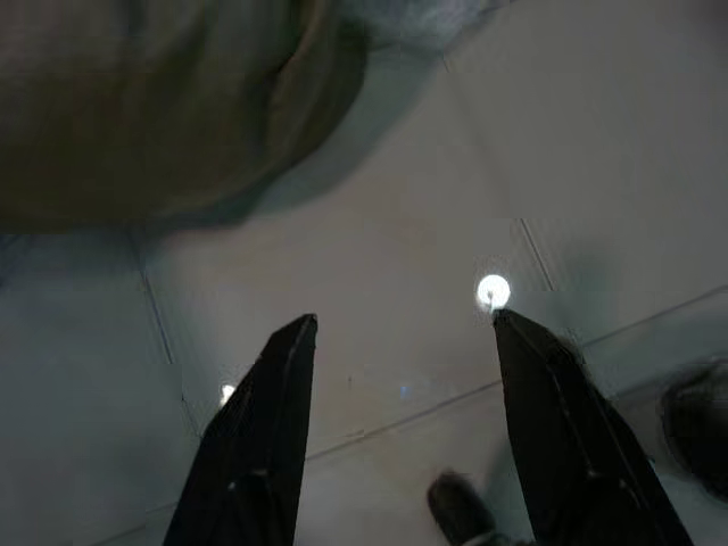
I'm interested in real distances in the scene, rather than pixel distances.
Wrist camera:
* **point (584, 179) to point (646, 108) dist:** 0.185m
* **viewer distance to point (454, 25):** 0.816m
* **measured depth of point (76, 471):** 0.775m
